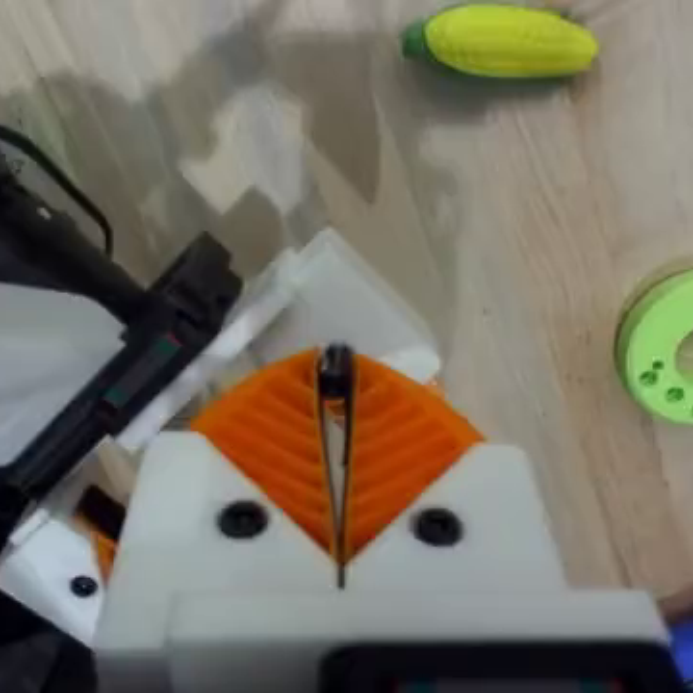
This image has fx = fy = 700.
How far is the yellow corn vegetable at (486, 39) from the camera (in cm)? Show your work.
Real size ~ 9.1 cm
Opposite edges: (405, 34), (597, 48)
Apparent size = sqrt((597 - 405)**2 + (48 - 34)**2) = 193 px
Depth = focal length * real size / apparent size = 700 * 9.1 / 193 = 33.0 cm
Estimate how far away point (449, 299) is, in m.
0.399
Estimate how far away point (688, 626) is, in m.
0.454
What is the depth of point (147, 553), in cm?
11.6
